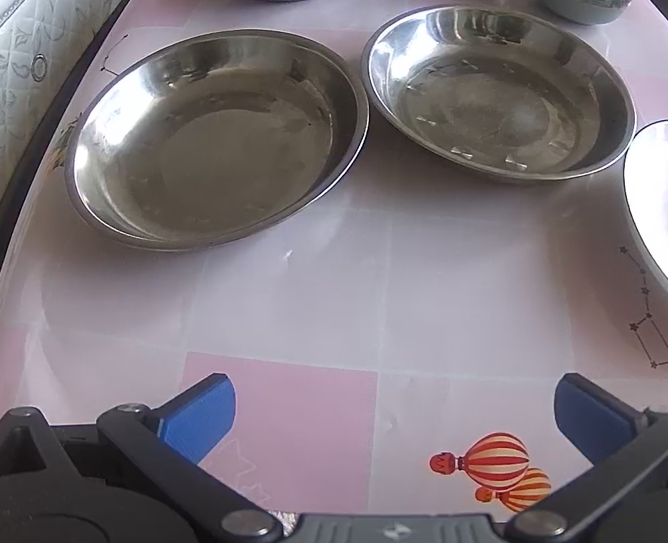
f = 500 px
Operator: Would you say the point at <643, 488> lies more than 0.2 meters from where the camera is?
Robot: No.
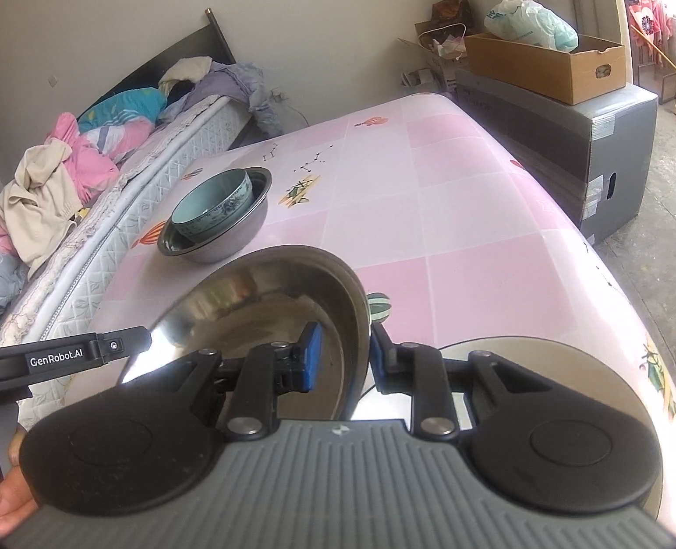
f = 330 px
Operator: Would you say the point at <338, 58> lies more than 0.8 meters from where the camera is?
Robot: Yes.
